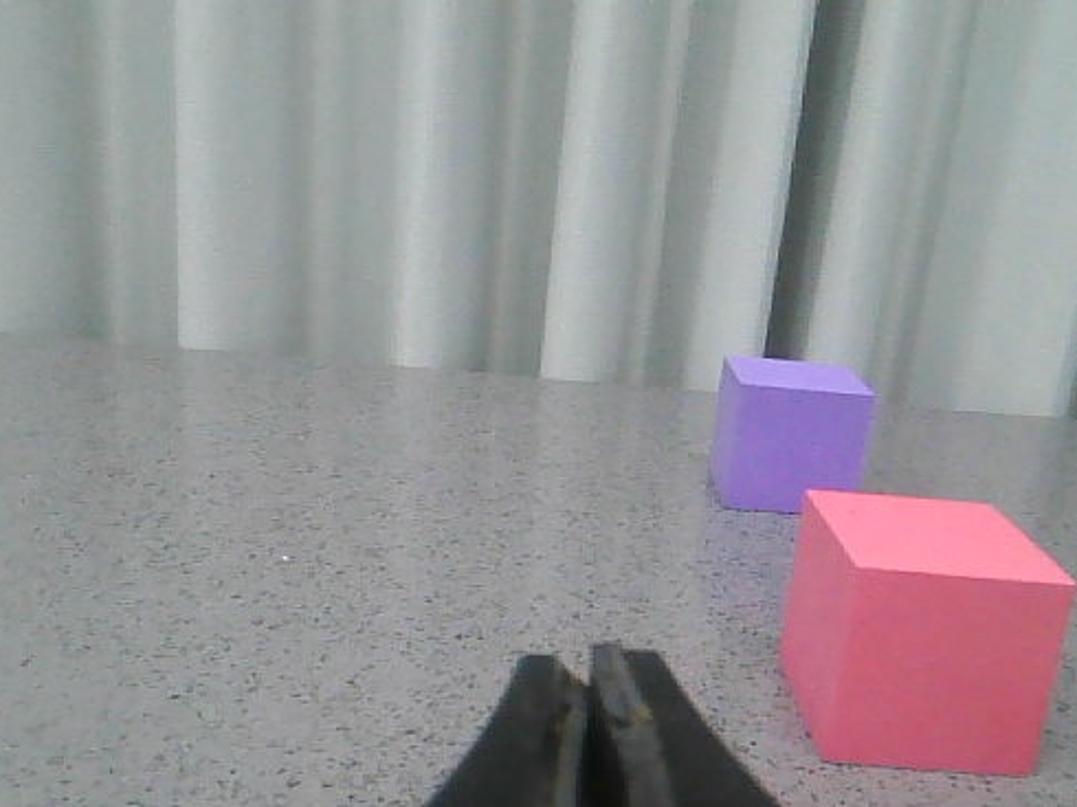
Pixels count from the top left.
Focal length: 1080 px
Prompt: On a centred gripper, which side is a bumper pad against the red-pink cube at pixel <926, 610> least needed, left or right?
Response: Left.

Prompt: If y counts upward from the bottom of the image, does min(y of the purple cube at pixel <794, 418>, y of the red-pink cube at pixel <926, 610>) equal the y of the purple cube at pixel <794, 418>?
Response: No.

Prompt: A rope from the camera is just long enough to reach the red-pink cube at pixel <926, 610>. Would it reach the purple cube at pixel <794, 418> too?
Response: No.

